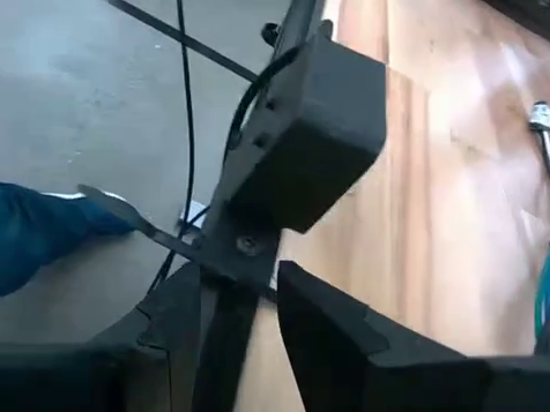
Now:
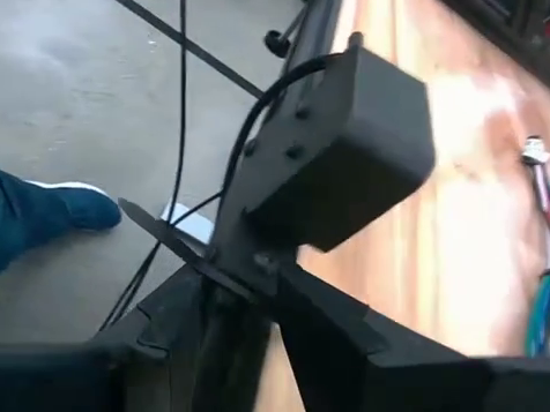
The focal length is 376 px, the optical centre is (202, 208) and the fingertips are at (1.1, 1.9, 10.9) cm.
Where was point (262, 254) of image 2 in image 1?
[243, 238]
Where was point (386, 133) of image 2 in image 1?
[340, 115]
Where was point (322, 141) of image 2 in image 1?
[282, 128]
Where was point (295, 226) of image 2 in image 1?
[271, 211]
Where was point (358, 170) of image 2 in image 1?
[317, 153]
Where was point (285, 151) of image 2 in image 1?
[254, 141]
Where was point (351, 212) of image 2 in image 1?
[320, 197]
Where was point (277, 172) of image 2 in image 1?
[251, 162]
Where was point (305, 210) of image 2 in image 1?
[276, 195]
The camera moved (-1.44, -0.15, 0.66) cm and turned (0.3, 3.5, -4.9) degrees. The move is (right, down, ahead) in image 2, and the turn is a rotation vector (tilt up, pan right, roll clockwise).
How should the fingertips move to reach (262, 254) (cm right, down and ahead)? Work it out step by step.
In image 1: (243, 238)
Lens distortion: small
Corrected for the turn = (243, 238) rotated by (-0.3, -3.5, 4.9) degrees = (217, 242)
Shift in x = 217 - 262 = -45 px
Pixels from centre = 217 - 202 = 15 px
Depth = (focal length × move right - pixels from centre × move ahead) / shift = (376 × (-1.44) - 15 × 0.66) / (-45) = (-541.44 - 9.9) / (-45) = -551.34 / (-45) = 12.3 cm
Right of the camera = (x - centre x) × depth / focal length = (262 - 202) × 12.3 / 376 = 2.0 cm
Down from the camera = (y - centre y) × depth / focal length = (254 - 208) × 12.3 / 376 = 1.5 cm
Offset = (right, down, depth) - fingertips = (2.0, 1.5, 12.3) - (1.1, 1.9, 10.9) = (0.9, -0.4, 1.4) cm
Would the fingertips close on that exact spot? maybe
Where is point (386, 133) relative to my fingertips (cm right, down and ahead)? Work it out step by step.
In image 1: (340, 115)
Lens distortion: small
Corrected for the turn = (340, 115) rotated by (-0.3, -3.5, 4.9) degrees = (321, 130)
Shift in x = 321 - 386 = -65 px
Pixels from centre = 321 - 202 = 119 px
Depth = (focal length × move right - pixels from centre × move ahead) / shift = (376 × (-1.44) - 119 × 0.66) / (-65) = (-541.44 - 78.54) / (-65) = -619.98 / (-65) = 9.5 cm
Right of the camera = (x - centre x) × depth / focal length = (386 - 202) × 9.5 / 376 = 4.6 cm
Down from the camera = (y - centre y) × depth / focal length = (133 - 208) × 9.5 / 376 = -1.9 cm
Offset = (right, down, depth) - fingertips = (4.6, -1.9, 9.5) - (1.1, 1.9, 10.9) = (3.5, -3.8, -1.4) cm
Would the fingertips close on that exact spot? no
